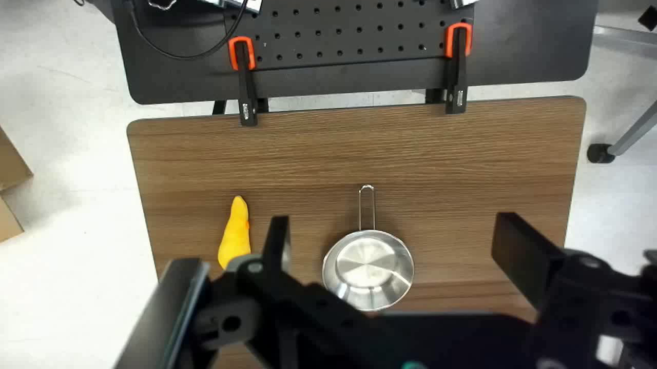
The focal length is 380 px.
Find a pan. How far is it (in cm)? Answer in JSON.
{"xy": [368, 268], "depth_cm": 58.5}
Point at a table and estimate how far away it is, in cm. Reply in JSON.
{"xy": [319, 159], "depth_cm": 53.4}
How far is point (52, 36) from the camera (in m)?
1.14
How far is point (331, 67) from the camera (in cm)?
48.8
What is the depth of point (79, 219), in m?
1.35
